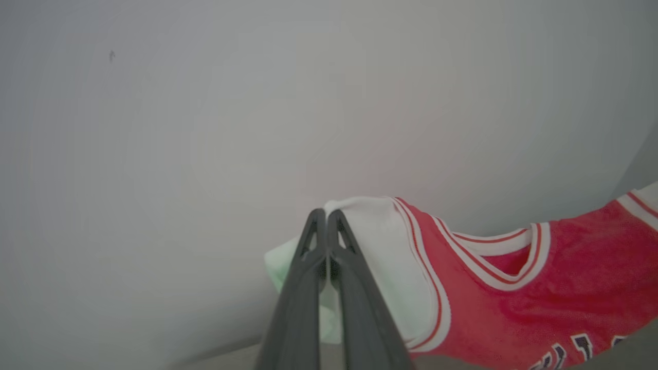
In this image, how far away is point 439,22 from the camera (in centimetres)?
29.4

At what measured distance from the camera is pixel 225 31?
0.866 ft

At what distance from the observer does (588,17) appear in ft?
0.918

